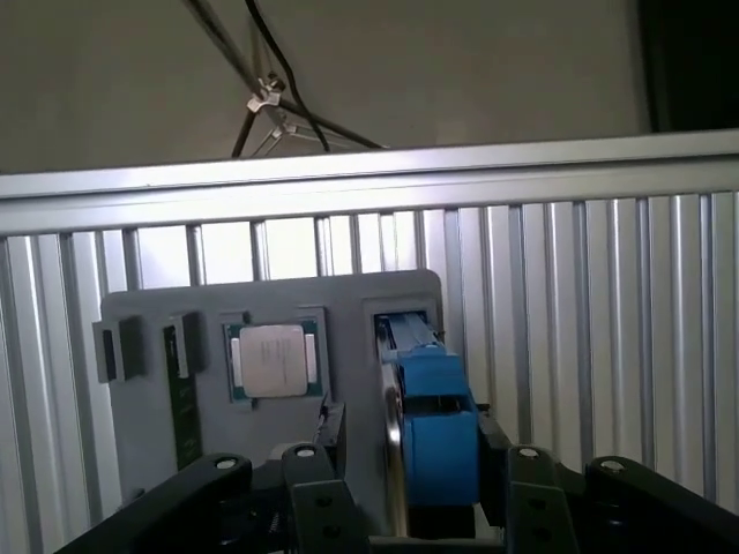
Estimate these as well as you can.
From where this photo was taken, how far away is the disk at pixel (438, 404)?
132 millimetres.
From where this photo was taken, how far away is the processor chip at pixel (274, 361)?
261 millimetres.
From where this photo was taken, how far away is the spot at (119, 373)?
252 millimetres.
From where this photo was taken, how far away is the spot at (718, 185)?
281 millimetres.
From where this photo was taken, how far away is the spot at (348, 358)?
274 millimetres.
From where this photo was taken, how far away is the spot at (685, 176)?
281 millimetres.
